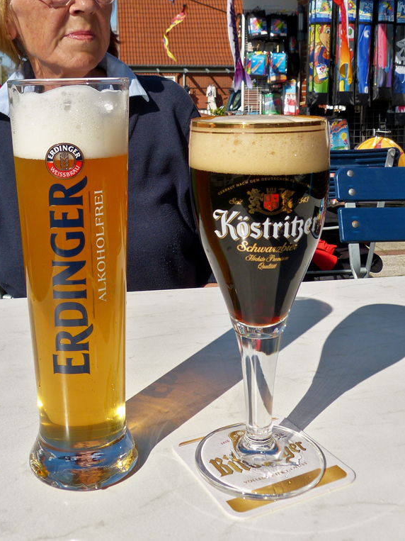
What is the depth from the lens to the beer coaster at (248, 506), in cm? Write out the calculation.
Edges: (180, 458), (355, 474)
True size parallel to the image plane ≈ 17.7 cm
Size in pixels = sqrt((355 - 180)^2 + (474 - 458)^2) = 176 px
Focal length ≈ 540 px
Distance from the camera = focal length * true size / size in pixels = 540 * 17.7 / 176 = 54.3 cm
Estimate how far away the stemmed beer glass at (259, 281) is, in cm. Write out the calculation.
Edges: (262, 115), (262, 500)
True size parallel to the image plane ≈ 39.6 cm
Size in pixels = 500 - 115 = 385 px
Distance from the camera = focal length * true size / size in pixels = 540 * 39.6 / 385 = 55.5 cm
